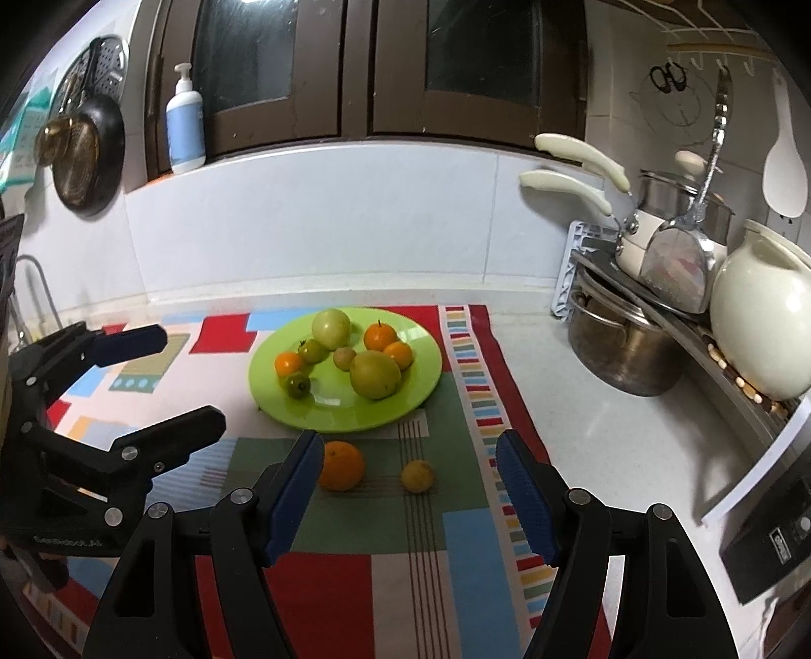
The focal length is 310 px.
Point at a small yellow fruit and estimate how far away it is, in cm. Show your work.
Position in the image: (418, 474)
Edge pixels: (400, 476), (434, 476)
Apparent span = 434 − 400 = 34 px
Physical span ≈ 2.6 cm
Depth = focal length × physical span ÷ apparent span = 310 × 2.6 ÷ 34 = 23.7 cm
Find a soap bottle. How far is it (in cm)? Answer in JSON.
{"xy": [187, 134], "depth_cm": 28.6}
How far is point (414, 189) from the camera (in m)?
0.380
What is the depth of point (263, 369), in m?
0.329
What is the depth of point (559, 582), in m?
0.048
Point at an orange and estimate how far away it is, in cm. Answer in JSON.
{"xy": [344, 465], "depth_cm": 22.2}
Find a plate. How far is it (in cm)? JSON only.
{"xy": [333, 408], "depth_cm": 30.1}
